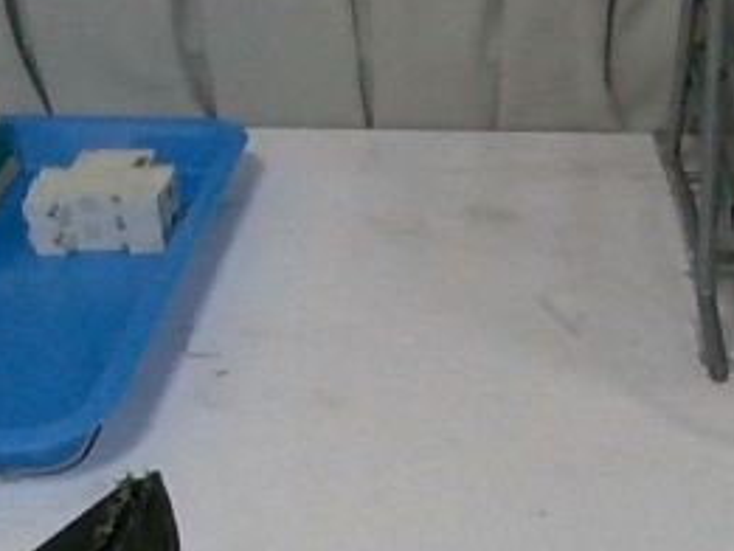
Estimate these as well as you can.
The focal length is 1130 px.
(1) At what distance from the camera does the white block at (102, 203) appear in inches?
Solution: 24.5
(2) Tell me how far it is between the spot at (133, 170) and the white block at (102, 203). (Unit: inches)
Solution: 1.4
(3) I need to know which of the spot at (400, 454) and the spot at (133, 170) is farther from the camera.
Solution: spot at (133, 170)
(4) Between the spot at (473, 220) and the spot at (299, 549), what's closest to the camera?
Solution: spot at (299, 549)
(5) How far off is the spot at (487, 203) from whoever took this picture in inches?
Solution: 26.8
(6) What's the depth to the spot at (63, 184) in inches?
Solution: 25.0
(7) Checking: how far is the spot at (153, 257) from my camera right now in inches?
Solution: 25.3
